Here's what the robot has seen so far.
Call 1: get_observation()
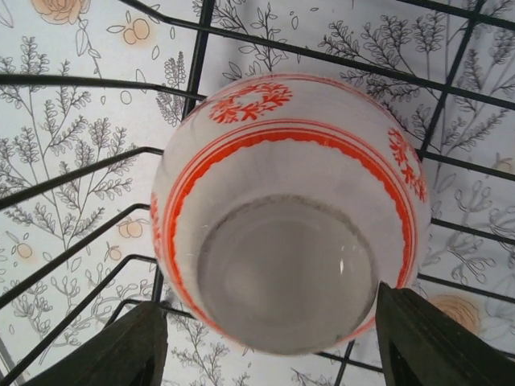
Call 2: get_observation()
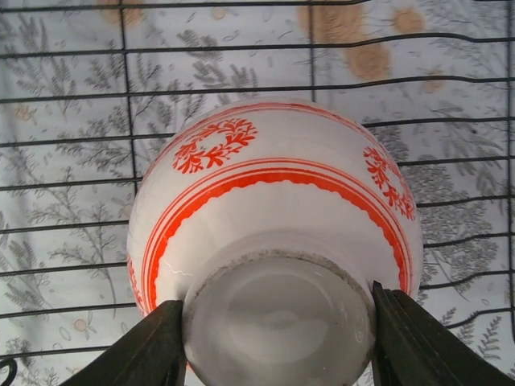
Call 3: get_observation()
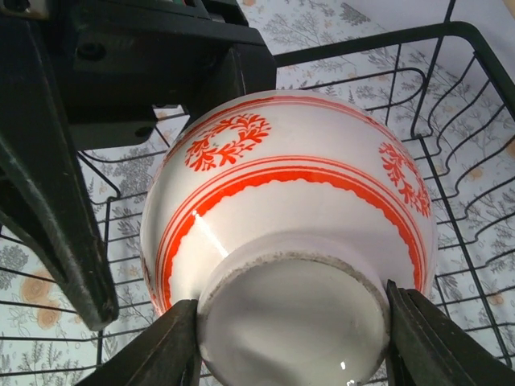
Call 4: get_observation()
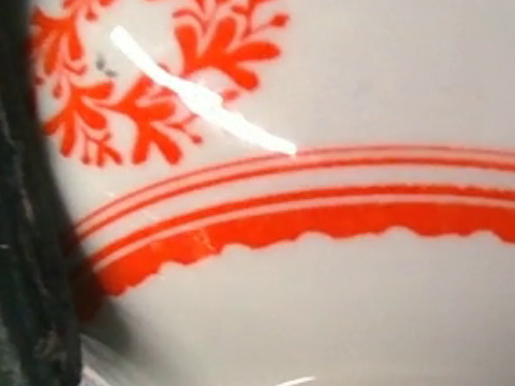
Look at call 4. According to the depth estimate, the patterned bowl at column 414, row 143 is 64 mm from the camera.
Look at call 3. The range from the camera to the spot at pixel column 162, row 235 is 103 mm.
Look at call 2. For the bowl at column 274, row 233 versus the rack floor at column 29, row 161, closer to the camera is the bowl.
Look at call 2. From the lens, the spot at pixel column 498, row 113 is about 248 mm away.
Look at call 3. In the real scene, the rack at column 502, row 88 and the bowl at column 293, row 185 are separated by 261 mm, point to point.
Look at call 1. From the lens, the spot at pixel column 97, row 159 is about 180 mm away.
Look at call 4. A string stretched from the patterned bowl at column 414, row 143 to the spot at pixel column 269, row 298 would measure 18 mm.
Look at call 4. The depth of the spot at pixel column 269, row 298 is 68 mm.
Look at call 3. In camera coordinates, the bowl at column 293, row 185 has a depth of 90 mm.
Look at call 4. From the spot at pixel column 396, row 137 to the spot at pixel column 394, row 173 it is 3 mm.
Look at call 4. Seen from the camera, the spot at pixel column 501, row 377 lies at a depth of 70 mm.
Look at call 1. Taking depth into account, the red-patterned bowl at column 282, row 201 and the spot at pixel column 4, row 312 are 219 mm apart.
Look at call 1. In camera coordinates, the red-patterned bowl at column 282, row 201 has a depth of 88 mm.
